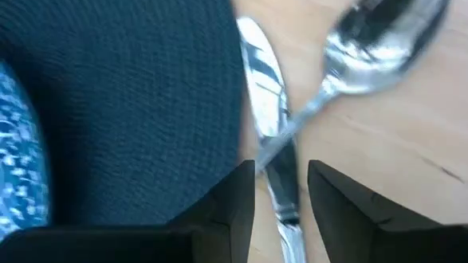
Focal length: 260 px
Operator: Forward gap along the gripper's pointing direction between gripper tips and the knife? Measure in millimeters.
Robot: 43 mm
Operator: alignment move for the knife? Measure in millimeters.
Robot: left by 6 mm / up by 30 mm
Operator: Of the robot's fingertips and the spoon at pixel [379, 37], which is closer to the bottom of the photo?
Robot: the robot's fingertips
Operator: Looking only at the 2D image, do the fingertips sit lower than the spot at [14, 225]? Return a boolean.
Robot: false
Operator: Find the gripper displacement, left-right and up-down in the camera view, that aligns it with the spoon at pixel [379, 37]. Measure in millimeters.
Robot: right by 44 mm / up by 53 mm
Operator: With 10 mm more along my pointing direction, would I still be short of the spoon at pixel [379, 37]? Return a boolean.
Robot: true
